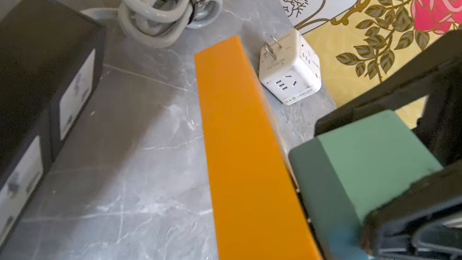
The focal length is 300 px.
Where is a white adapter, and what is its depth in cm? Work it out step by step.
Pixel: (288, 73)
Endpoints: (274, 40), (304, 97)
Span in the image = √((304 − 274)² + (97 − 40)²) = 64 px
Physical span ≈ 7.4 cm
Distance = focal length × physical span ÷ span in the image = 300 × 7.4 ÷ 64 = 34.7 cm
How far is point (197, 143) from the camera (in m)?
0.250
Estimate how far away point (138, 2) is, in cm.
17.6
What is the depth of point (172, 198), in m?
0.212
